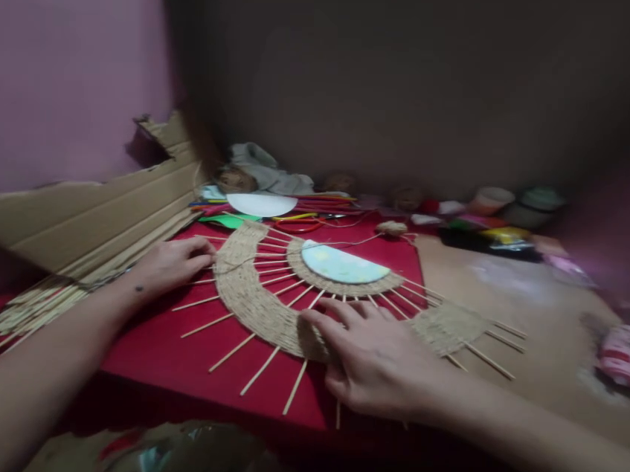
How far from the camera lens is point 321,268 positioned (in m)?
0.326

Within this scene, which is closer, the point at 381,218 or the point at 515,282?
the point at 515,282

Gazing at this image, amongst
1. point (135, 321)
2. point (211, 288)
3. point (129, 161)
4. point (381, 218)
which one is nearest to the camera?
point (135, 321)

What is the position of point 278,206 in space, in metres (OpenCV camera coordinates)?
(-0.071, -0.075, 0.458)

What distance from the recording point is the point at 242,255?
337mm

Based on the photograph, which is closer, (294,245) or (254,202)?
(294,245)

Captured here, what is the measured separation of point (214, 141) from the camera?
19.91 inches

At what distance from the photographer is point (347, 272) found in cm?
32.4

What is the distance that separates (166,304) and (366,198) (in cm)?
48.4

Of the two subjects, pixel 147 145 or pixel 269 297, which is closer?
pixel 269 297

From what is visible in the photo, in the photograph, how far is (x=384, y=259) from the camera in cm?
38.7

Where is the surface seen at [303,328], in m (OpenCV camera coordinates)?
(-0.013, 0.135, 0.251)

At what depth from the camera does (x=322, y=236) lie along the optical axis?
0.416 metres

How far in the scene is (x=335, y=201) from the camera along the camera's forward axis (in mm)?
509

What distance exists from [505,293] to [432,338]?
169mm

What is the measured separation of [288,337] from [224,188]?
1.238ft

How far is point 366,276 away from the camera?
1.061ft

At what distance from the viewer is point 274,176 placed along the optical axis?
1.659 ft

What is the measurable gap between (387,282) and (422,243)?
0.160 metres

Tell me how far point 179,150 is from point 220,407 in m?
0.473

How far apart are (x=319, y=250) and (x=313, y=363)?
19.3cm

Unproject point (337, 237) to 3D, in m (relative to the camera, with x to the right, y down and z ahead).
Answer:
(0.039, 0.005, 0.420)

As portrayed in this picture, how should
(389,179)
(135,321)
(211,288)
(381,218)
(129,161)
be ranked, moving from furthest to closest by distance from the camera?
1. (389,179)
2. (381,218)
3. (129,161)
4. (211,288)
5. (135,321)
